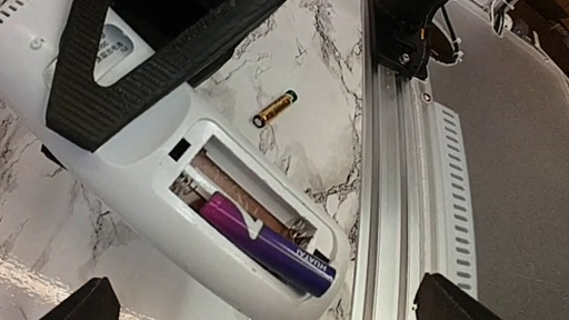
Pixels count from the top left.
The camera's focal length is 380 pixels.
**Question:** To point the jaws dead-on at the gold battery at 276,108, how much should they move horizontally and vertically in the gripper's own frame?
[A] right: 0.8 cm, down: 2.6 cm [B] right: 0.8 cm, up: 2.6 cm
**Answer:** [A]

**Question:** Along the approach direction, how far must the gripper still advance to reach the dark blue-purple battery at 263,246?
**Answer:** 1.2 cm.

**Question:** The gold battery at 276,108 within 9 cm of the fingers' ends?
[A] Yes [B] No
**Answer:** [B]

